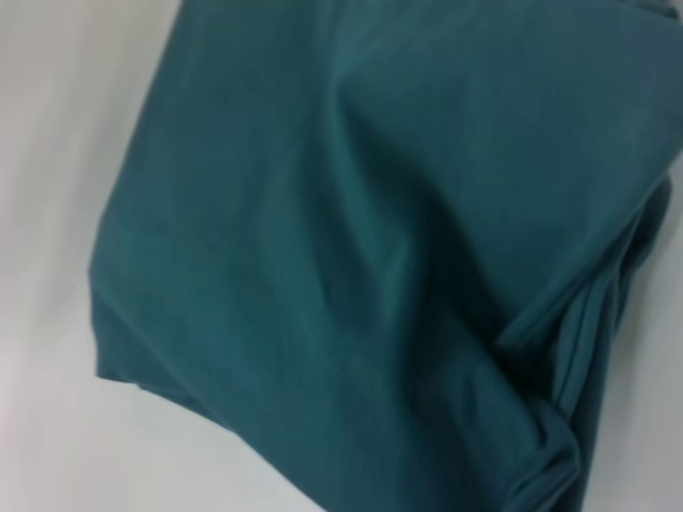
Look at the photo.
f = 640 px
[request] Along the viewing direction, how far away is the spot at column 121, row 140, in mm? Format: JSON
[reply] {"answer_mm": 405}
[request] What's the as-the-crow-flies distance from the spot at column 169, row 476 to the spot at column 171, row 447, in mm? Format: JSON
[reply] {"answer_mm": 14}
[request] Hey, which is nearer the camera, the spot at column 646, row 258 or the spot at column 51, row 349? Format: JSON
[reply] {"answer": "spot at column 646, row 258"}
[request] What distance is the spot at column 169, row 476 from the camera at, in mm? Format: JSON
[reply] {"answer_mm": 340}
[request] In three-dimensional space, how far apart are the spot at column 646, row 258 and the spot at column 121, row 140, in mm? Format: JSON
[reply] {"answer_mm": 312}
